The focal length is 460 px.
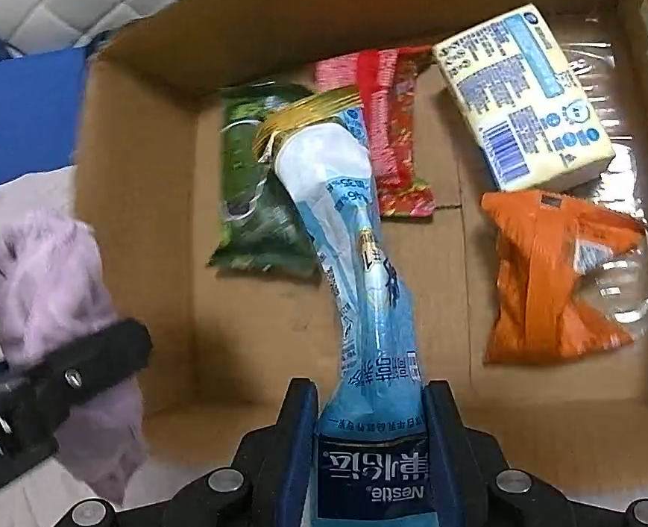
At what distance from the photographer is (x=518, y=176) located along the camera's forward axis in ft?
0.642

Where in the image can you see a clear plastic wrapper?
(626,284)

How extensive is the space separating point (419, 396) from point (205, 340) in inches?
9.33

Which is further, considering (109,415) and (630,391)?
(630,391)

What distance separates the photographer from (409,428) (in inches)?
4.35

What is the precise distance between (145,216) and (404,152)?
174 mm

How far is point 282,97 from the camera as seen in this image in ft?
0.850

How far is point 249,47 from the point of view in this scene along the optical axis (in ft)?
0.903

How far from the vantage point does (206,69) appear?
0.297 m

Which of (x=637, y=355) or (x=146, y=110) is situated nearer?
(x=637, y=355)

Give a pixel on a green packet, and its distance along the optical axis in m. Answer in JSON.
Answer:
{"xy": [260, 186], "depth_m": 0.259}

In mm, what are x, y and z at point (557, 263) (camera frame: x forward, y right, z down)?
(170, 94, -1)

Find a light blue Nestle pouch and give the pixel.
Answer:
(365, 366)

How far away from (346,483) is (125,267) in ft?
0.728

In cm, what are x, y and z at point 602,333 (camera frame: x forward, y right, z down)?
(18.2, 12.7, 3.2)

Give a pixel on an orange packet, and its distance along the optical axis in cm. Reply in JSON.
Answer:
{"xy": [543, 284], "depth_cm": 17.3}

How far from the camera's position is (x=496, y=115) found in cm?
19.9

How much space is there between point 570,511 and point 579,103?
185 mm

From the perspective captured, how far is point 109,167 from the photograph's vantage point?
27.1 centimetres

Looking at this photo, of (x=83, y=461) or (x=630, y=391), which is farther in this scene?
(x=630, y=391)

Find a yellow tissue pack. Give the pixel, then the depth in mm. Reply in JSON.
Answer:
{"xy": [529, 97], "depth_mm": 191}

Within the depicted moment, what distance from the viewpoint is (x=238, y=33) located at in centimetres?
25.8

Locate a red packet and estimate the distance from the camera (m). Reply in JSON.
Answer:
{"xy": [394, 127], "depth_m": 0.249}
